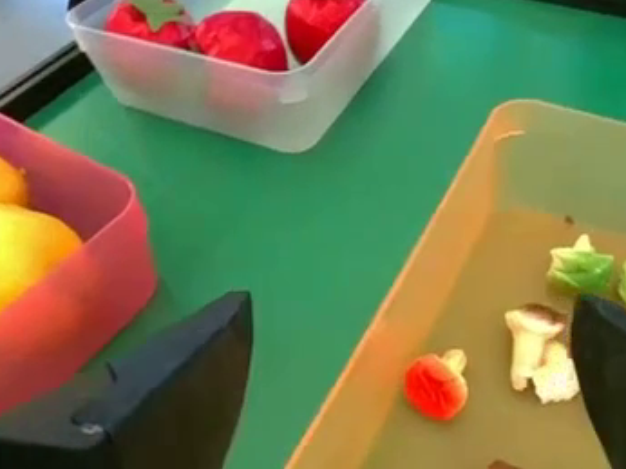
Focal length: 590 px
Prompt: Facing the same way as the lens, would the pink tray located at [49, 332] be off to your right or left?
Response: left

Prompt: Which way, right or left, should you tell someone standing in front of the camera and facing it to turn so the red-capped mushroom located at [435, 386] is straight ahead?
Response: left

